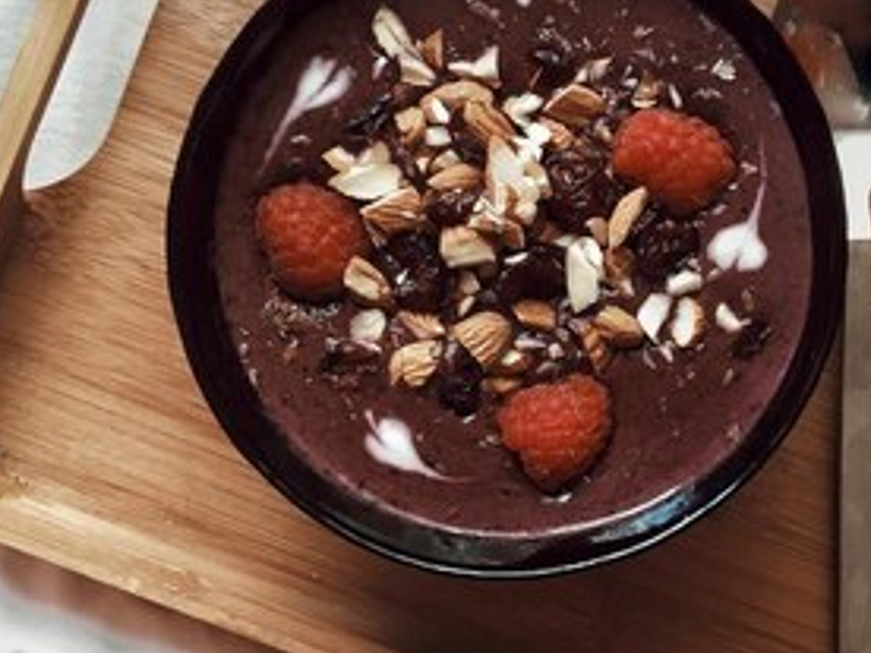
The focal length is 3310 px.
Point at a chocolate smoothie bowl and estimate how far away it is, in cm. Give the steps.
Position in the image: (509, 238)
Edges: (181, 326), (831, 156)
Size in the image = √((831 - 181)² + (326 - 156)²) = 672 px
Physical size ≈ 14.1 cm
Distance from the camera = focal length · physical size / size in the image = 3310 · 14.1 / 672 = 69.5 cm
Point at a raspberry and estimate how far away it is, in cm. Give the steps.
Position in the image: (673, 159)
Edges: (620, 130), (724, 184)
Size in the image = √((724 - 620)² + (184 - 130)²) = 117 px
Physical size ≈ 2.4 cm
Distance from the camera = focal length · physical size / size in the image = 3310 · 2.4 / 117 = 67.9 cm
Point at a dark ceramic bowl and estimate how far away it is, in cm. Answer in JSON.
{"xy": [231, 370], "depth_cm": 69.8}
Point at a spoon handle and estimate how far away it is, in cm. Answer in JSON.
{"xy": [859, 547], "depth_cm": 72.2}
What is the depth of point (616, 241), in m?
0.691
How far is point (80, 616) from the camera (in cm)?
75.5
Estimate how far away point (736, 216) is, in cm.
69.5
